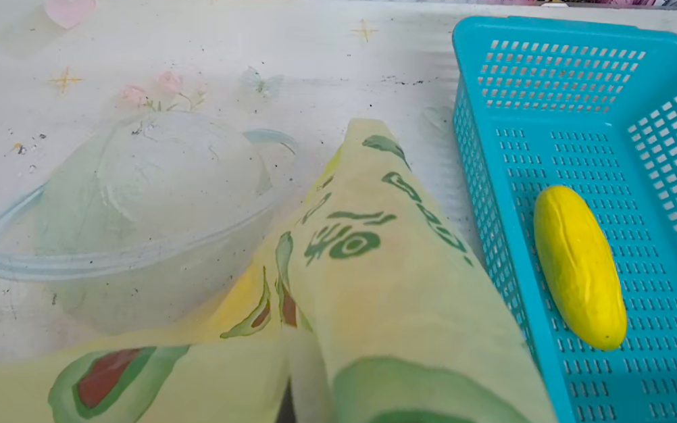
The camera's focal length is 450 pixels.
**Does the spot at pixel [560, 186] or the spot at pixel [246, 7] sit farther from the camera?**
spot at pixel [246, 7]

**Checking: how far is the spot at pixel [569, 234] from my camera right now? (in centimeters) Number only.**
39.7

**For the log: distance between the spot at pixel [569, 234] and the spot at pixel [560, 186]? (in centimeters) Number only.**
4.6

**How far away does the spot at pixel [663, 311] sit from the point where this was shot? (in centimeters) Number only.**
44.3

